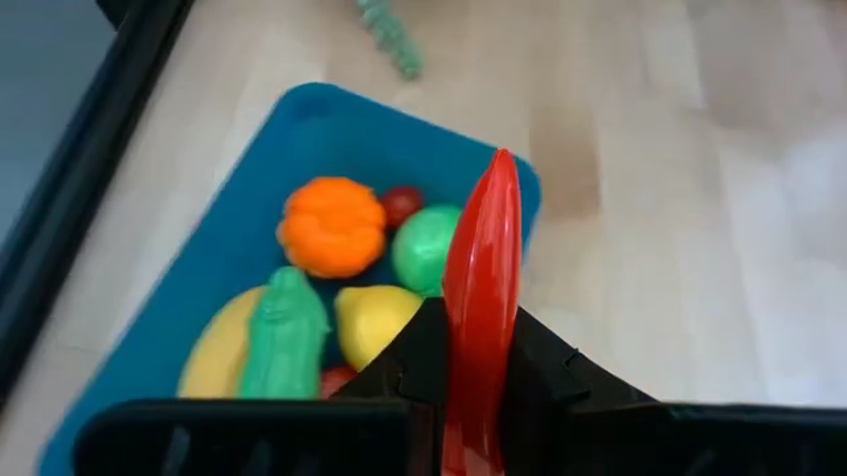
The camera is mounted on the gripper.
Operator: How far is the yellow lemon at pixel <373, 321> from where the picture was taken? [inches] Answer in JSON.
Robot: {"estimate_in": 7.1}
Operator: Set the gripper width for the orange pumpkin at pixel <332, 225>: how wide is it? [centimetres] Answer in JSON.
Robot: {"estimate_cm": 5.0}
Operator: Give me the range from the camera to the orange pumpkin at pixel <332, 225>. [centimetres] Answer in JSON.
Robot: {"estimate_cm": 19.8}
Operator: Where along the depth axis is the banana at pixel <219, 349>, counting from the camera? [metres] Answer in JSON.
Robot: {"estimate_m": 0.169}
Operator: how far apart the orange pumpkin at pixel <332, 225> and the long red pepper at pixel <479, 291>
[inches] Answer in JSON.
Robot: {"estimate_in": 5.1}
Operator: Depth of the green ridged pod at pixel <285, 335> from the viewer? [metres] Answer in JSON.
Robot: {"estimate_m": 0.163}
